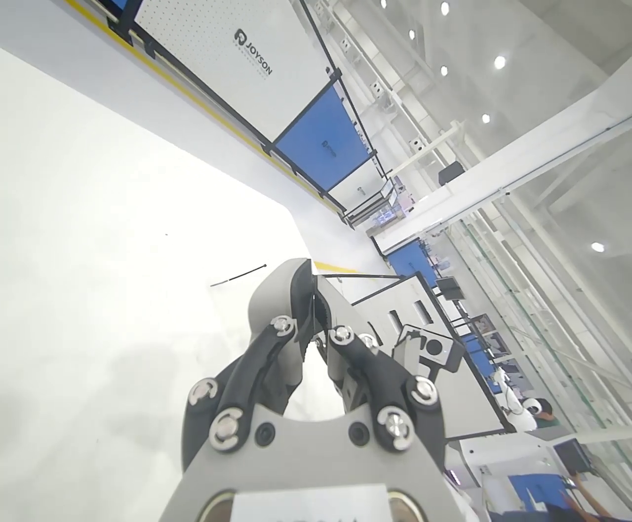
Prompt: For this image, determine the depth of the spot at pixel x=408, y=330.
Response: About 0.28 metres

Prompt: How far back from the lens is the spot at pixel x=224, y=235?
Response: About 0.41 metres

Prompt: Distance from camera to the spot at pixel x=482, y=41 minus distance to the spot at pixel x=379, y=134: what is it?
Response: About -1.84 metres

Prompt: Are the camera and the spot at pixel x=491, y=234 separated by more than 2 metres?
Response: Yes

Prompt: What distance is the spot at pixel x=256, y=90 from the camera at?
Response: About 1.86 metres

